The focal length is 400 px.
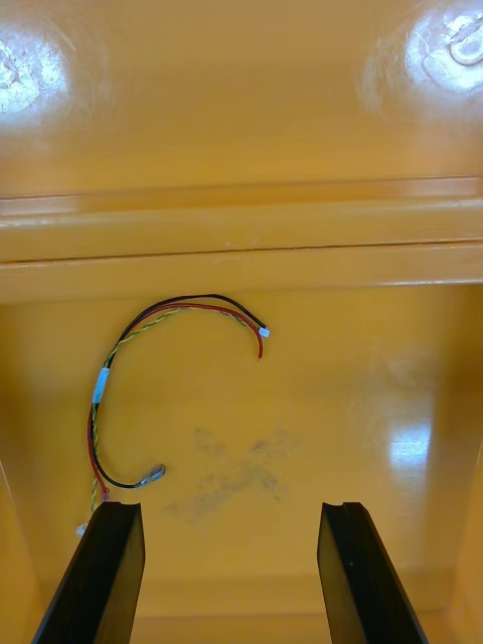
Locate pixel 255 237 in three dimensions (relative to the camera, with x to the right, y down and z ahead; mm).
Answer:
(8, -29, 137)

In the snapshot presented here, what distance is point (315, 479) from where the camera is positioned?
0.255 m

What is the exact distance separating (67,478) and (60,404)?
55 mm

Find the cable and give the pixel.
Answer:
(192, 304)

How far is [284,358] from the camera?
22.5cm

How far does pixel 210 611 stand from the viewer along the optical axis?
298 mm

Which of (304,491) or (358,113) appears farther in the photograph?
(304,491)

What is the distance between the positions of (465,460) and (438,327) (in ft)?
0.319

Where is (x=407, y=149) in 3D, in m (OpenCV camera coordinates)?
(0.083, -0.082, 0.187)

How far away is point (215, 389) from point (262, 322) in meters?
0.049

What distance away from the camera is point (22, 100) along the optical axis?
178 millimetres

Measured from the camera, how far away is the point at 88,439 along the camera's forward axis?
241 mm

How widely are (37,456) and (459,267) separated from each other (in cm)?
25.1

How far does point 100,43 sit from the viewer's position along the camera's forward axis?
0.171m

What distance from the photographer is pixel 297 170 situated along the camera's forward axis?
0.190 meters

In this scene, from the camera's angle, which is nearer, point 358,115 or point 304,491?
point 358,115

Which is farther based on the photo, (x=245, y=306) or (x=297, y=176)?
(x=245, y=306)

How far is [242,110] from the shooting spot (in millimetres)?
181
